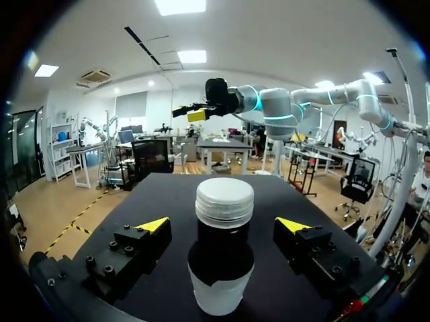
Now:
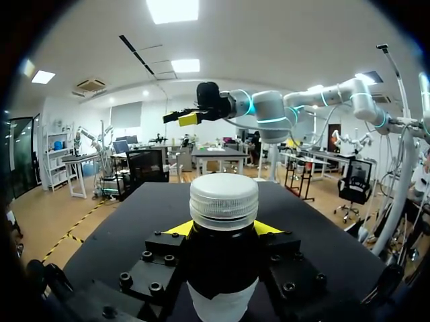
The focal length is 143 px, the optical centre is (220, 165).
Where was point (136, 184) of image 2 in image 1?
[140, 174]
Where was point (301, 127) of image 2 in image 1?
[307, 122]
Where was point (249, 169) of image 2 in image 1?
[253, 161]
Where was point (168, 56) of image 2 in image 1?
[174, 47]
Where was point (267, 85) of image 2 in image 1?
[273, 78]
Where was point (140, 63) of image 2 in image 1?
[145, 54]
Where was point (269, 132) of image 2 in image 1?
[275, 129]
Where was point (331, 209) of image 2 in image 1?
[332, 206]
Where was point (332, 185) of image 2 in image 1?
[335, 181]
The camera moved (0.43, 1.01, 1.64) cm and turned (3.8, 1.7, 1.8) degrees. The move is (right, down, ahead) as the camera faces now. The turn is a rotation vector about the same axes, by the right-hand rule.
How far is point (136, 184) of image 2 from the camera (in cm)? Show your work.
In image 1: (140, 174)
Lens distortion: too large to triangulate
Estimated depth ≈ 165.8 cm
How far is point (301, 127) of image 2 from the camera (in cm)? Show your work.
In image 1: (307, 122)
Lens distortion: too large to triangulate
Estimated depth ≈ 442.2 cm
